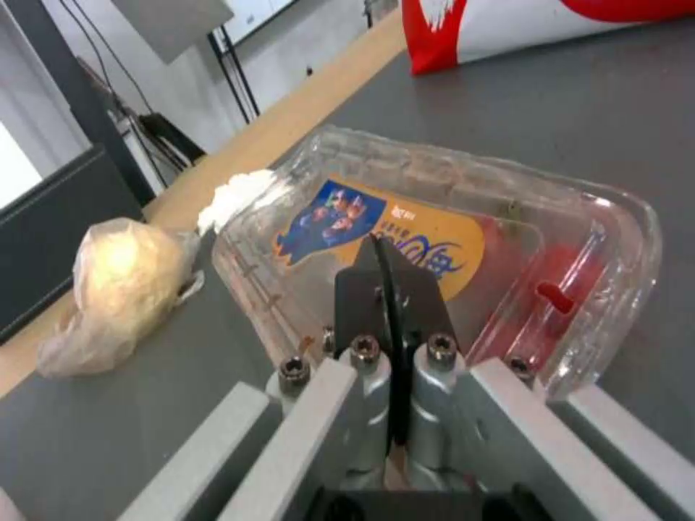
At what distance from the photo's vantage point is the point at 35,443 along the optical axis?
0.232 metres

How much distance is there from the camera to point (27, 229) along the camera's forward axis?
418 mm

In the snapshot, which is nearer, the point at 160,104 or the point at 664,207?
the point at 664,207

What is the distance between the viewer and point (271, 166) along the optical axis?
40.0 centimetres

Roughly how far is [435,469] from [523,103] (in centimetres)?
21.6

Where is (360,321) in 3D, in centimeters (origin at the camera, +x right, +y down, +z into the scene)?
(0.4, 1.2, 10.1)

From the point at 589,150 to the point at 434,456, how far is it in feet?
0.517

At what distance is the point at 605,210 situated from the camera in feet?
0.500

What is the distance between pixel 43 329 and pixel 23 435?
0.199 metres

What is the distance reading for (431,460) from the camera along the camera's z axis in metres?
0.094

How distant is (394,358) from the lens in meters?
0.099

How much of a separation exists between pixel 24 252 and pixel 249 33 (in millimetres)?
2880

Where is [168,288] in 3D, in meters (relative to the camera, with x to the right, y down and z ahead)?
(-0.134, 0.014, 0.264)

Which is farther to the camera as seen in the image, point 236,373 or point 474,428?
point 236,373

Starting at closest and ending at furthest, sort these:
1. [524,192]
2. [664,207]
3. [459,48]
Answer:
[664,207] → [524,192] → [459,48]

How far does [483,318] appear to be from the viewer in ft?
0.489

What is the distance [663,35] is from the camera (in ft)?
0.711

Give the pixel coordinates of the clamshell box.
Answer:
(442, 246)
